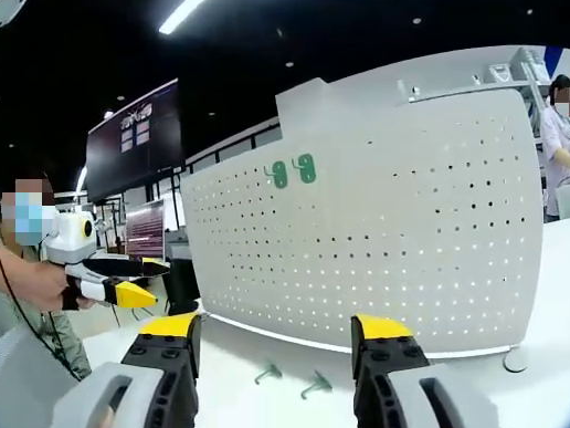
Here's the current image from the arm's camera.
Which of the surface at (x=429, y=158) or the surface at (x=349, y=17) is the shorter distance from the camera?
Answer: The surface at (x=429, y=158).
Which of these is closer to the viewer: the surface at (x=118, y=205) or the surface at (x=415, y=185)?
Answer: The surface at (x=415, y=185).
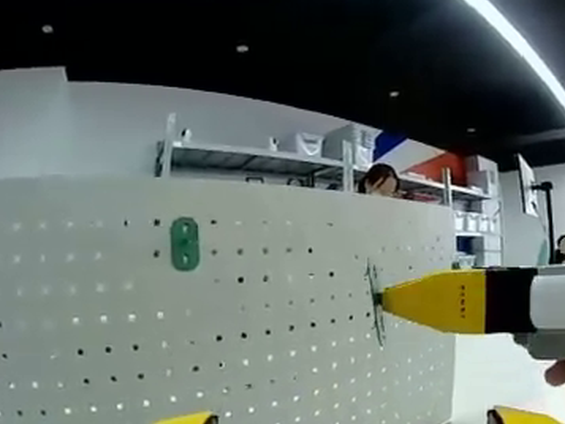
Which of the surface at (x=464, y=277) or the surface at (x=401, y=135) is the shorter distance from the camera?
Answer: The surface at (x=464, y=277).
Which of these is closer to the viewer: the surface at (x=75, y=356) or the surface at (x=543, y=3)?
Answer: The surface at (x=75, y=356).
